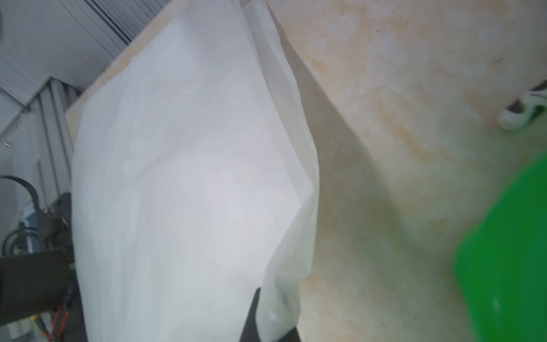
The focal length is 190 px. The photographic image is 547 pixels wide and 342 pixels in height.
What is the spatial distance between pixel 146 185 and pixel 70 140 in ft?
0.691

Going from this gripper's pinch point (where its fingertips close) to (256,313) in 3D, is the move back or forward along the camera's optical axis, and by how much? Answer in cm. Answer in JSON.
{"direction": "back", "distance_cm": 2.2}

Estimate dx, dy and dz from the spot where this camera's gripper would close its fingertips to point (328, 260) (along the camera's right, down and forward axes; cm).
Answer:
(4.7, 0.9, 6.0)

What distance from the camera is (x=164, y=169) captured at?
20.2cm

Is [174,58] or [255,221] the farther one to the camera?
[174,58]

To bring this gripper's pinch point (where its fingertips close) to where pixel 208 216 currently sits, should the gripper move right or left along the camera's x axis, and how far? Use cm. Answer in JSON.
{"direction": "left", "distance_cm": 5.4}

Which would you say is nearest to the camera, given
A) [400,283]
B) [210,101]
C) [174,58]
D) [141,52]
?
[400,283]

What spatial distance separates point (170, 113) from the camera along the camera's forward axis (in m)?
0.214

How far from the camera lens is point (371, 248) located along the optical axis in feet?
0.483

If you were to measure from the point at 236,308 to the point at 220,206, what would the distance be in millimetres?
76

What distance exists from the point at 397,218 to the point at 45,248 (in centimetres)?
36.2

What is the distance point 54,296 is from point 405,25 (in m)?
0.430

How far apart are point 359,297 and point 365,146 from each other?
0.364ft

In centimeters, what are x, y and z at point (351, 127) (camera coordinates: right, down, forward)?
(7.0, -4.4, 16.6)

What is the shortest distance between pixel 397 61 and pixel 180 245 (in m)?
0.239

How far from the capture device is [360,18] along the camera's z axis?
6.99 inches

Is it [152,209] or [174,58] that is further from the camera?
[174,58]

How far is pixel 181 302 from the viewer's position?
0.524 ft

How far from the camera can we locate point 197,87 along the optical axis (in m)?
0.204

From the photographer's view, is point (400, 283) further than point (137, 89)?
No

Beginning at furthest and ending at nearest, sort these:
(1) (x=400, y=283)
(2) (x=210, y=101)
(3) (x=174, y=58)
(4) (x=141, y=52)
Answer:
(4) (x=141, y=52) → (3) (x=174, y=58) → (2) (x=210, y=101) → (1) (x=400, y=283)

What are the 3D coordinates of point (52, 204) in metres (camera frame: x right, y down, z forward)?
(-0.280, 0.027, 0.246)

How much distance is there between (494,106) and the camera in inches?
5.35

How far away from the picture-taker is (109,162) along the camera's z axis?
0.230 metres

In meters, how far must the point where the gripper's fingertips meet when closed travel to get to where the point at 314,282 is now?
0.075

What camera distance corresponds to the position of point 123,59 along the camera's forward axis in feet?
0.962

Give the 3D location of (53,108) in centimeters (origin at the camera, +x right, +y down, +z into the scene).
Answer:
(-36.3, -11.6, 32.1)
